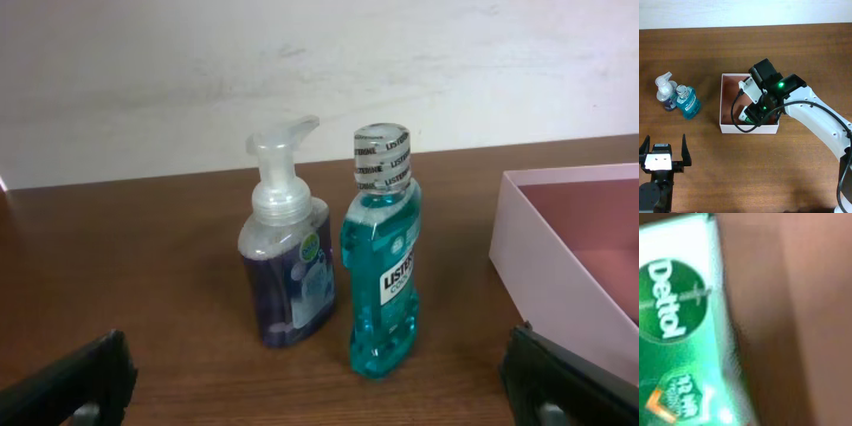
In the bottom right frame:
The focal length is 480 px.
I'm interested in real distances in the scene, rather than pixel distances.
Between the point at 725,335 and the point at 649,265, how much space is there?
0.116 feet

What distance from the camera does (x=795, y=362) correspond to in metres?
0.199

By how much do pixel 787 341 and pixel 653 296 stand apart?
2.51 inches

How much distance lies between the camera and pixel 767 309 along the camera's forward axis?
0.641ft

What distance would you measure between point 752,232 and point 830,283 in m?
0.036

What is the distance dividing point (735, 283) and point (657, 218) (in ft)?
0.131

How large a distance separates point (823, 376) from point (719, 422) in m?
0.054

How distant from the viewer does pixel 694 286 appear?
16.0 cm

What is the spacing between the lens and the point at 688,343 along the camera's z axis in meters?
0.161

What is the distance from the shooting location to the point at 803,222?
7.61 inches

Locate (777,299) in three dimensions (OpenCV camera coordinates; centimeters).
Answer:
(1.1, -0.8, 19.5)

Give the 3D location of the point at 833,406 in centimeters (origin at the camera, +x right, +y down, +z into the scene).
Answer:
(3.4, 3.5, 20.3)

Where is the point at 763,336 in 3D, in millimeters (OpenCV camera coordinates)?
(6, 7, 196)

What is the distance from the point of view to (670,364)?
16.0cm

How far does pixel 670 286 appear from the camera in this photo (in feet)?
0.520

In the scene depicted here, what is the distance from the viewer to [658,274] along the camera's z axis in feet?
0.517

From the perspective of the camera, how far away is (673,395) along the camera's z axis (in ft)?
0.530
